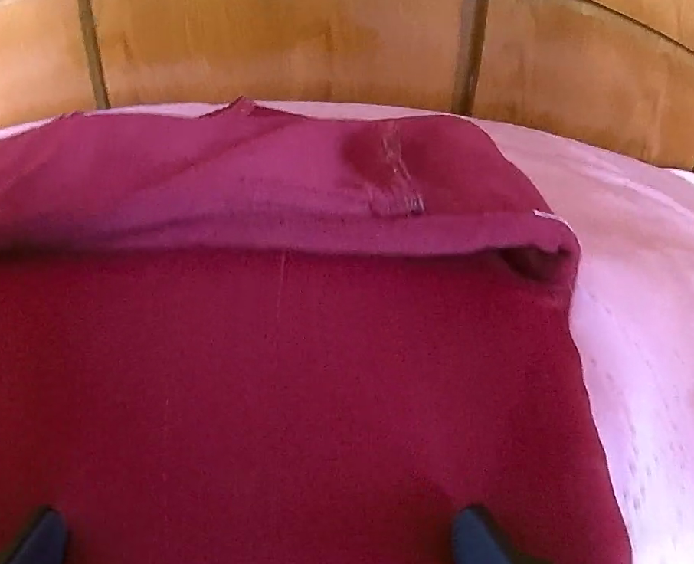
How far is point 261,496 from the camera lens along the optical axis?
4.02 inches

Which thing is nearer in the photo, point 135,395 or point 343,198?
point 135,395

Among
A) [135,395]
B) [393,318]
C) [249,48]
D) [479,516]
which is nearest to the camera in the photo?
[479,516]

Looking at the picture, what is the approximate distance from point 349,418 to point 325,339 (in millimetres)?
28

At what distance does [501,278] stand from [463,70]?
0.383 m

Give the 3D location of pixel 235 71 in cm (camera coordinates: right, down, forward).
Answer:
(-10.4, -22.4, 44.7)

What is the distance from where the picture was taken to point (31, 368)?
0.121 metres

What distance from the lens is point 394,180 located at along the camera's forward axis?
0.623 ft

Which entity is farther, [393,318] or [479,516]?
[393,318]

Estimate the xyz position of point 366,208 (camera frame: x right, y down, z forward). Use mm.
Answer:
(8, -27, 172)

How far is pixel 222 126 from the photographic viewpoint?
237 millimetres

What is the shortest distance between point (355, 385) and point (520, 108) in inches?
19.12

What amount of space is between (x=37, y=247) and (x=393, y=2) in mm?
415

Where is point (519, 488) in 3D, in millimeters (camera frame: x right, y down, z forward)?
(49, 52, 112)

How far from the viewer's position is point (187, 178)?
0.577 ft

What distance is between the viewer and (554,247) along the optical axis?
0.170m

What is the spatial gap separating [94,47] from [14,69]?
0.326 ft

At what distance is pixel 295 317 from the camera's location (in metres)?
0.147

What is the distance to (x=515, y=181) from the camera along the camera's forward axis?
7.83 inches

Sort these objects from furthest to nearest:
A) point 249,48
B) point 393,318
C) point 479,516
1. point 249,48
2. point 393,318
3. point 479,516

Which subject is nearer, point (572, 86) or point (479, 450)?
point (479, 450)

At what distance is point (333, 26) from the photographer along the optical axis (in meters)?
0.430
